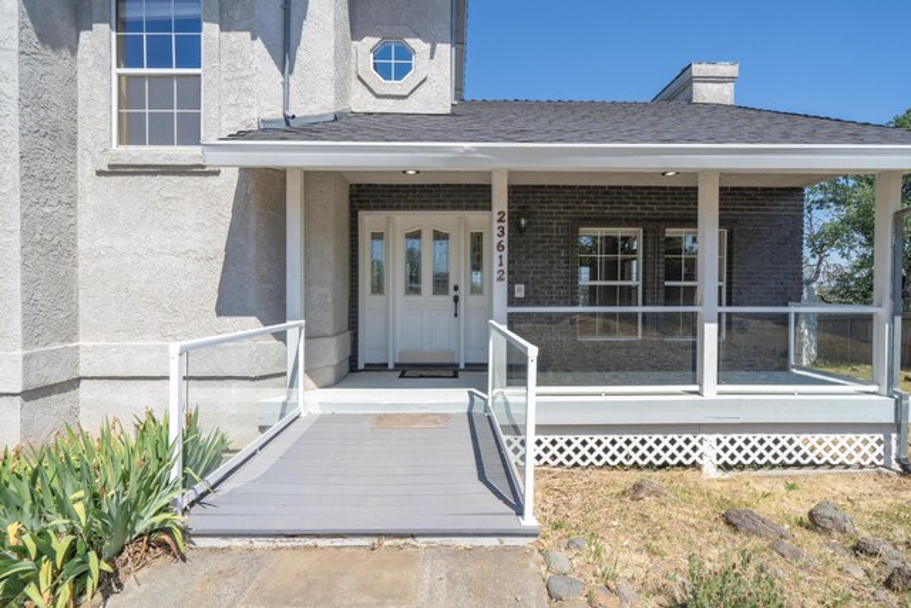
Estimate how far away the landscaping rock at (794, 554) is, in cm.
386.1
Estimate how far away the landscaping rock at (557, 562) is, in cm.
350.2
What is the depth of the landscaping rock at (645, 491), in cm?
495.7
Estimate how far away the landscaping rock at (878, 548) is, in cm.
393.0
